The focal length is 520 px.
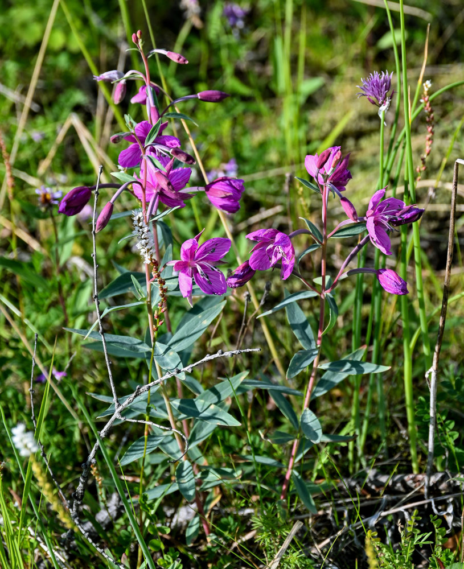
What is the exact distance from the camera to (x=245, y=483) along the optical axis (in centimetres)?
166

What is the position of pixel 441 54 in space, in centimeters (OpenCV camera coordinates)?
(152, -167, 379)

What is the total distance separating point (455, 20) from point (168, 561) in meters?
4.04

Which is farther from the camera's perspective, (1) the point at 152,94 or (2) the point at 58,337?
(2) the point at 58,337

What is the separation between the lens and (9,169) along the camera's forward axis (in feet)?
6.70

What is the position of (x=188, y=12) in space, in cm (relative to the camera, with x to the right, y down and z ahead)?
(-31, -198, 381)

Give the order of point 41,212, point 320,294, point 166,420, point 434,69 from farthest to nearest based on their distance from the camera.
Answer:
point 434,69 > point 41,212 > point 166,420 > point 320,294

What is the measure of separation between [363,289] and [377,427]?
53 cm

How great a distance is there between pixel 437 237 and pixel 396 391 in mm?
1066

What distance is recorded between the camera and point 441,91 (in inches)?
62.1

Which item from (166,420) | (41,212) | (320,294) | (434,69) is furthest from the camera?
(434,69)

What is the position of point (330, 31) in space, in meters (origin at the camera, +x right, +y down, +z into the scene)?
(0.78, -2.02, 4.17)

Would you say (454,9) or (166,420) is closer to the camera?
(166,420)

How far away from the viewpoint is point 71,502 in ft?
6.26

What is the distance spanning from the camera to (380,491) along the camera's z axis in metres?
1.83

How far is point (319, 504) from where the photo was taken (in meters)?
1.78

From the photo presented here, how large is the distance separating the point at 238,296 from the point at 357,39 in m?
2.75

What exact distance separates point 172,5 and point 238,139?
63.8 inches

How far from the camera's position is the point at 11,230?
3061 millimetres

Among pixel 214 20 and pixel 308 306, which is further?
pixel 214 20

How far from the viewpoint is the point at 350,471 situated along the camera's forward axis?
6.04 ft

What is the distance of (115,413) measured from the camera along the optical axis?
1.32 metres

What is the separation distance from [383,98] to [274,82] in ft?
8.49
